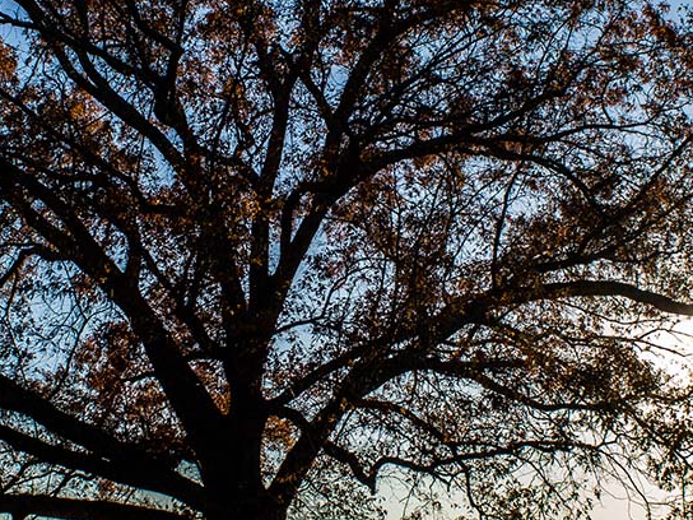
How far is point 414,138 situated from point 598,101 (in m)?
3.01

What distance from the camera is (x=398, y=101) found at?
47.4 ft

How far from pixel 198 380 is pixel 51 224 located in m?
3.81

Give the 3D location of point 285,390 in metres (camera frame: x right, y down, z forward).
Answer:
(-1.00, 2.15, 15.81)

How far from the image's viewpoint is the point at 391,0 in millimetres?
14839

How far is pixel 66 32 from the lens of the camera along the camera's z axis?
1530 cm

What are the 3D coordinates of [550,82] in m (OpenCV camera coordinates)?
(3.09, -2.70, 14.98)

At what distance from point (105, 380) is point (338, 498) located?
14.1ft

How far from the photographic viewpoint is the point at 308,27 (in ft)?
47.1

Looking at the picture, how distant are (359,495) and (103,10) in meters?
9.05

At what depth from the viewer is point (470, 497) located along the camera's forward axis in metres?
15.1

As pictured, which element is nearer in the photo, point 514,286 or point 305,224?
point 514,286

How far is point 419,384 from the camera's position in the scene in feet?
48.2

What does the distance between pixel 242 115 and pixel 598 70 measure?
5.63 metres

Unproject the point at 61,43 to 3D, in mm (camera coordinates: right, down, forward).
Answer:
(-4673, -3542, 15632)

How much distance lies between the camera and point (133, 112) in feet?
52.1

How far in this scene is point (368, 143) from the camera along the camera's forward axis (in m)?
14.8

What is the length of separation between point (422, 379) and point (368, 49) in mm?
5162

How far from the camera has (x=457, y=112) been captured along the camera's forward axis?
14.7 m
